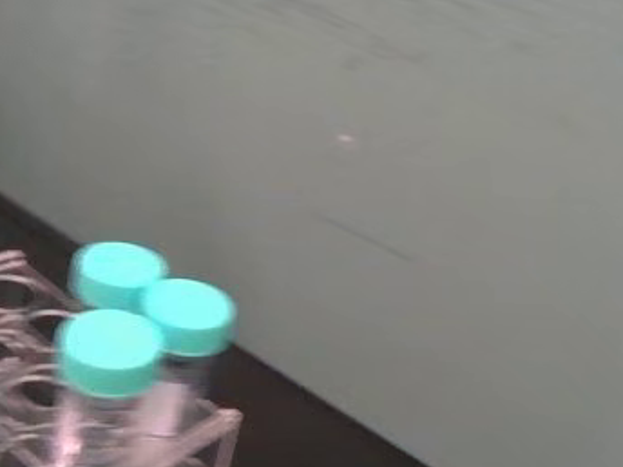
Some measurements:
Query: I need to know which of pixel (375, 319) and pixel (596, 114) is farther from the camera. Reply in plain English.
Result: Between pixel (375, 319) and pixel (596, 114), the object deeper in the scene is pixel (375, 319).
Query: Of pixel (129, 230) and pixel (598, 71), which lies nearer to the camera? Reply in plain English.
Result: Between pixel (129, 230) and pixel (598, 71), the one closer to the camera is pixel (598, 71).
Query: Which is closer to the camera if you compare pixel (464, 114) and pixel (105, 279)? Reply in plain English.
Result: Of pixel (105, 279) and pixel (464, 114), the one nearer the lens is pixel (105, 279).
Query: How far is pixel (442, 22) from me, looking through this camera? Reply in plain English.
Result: Pixel (442, 22) has a depth from the camera of 23.8 inches.
